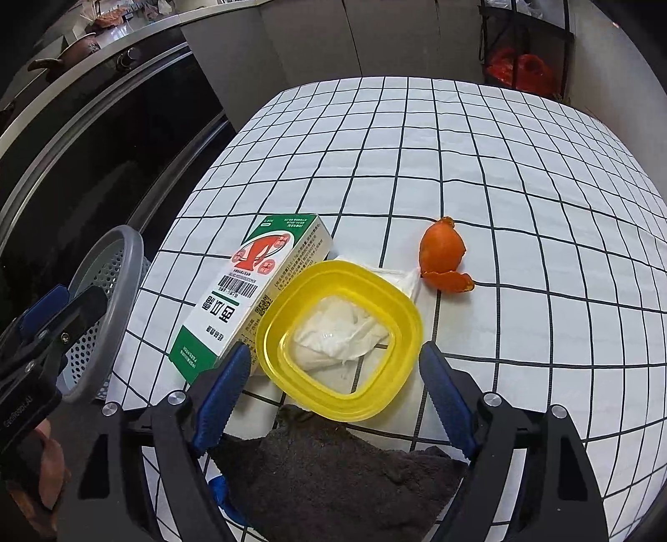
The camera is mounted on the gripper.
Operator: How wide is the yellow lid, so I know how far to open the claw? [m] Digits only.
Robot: 0.074
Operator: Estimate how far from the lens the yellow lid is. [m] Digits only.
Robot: 0.136
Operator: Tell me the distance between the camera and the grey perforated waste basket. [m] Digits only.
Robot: 0.325
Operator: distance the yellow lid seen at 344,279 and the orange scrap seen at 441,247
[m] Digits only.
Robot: 0.057
